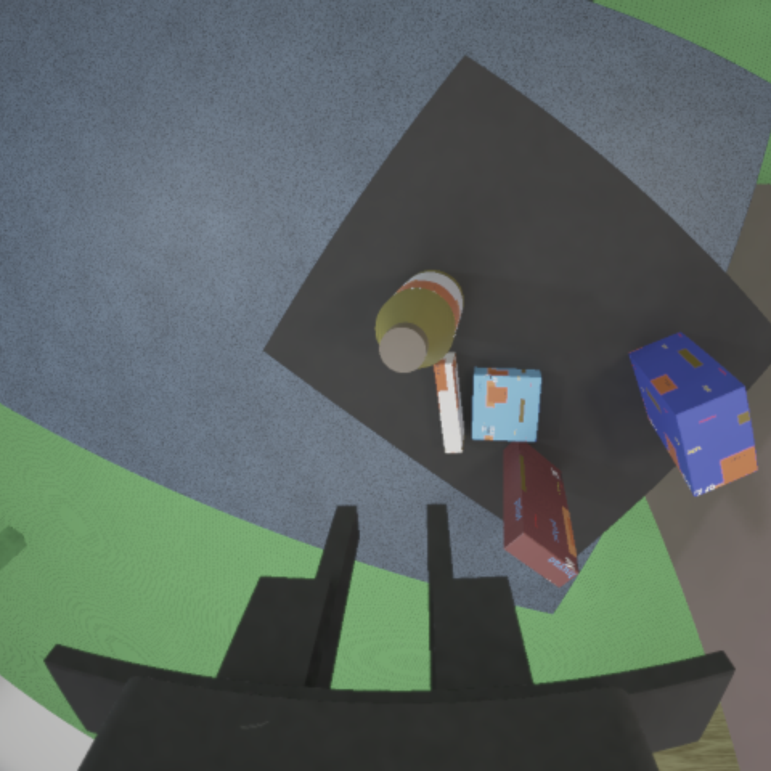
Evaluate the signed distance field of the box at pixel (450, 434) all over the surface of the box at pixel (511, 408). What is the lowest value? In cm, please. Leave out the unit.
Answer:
1
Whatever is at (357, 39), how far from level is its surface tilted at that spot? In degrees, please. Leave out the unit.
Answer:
0
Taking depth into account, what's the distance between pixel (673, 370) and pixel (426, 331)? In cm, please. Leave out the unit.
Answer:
21
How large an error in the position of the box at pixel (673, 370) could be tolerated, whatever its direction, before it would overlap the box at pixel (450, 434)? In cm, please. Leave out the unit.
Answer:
17
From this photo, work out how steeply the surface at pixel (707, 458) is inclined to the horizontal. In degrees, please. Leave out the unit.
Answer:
0
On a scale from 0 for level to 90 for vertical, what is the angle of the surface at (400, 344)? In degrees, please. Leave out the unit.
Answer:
0
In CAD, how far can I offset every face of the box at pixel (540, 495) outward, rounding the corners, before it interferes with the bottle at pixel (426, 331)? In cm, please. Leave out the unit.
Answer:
13
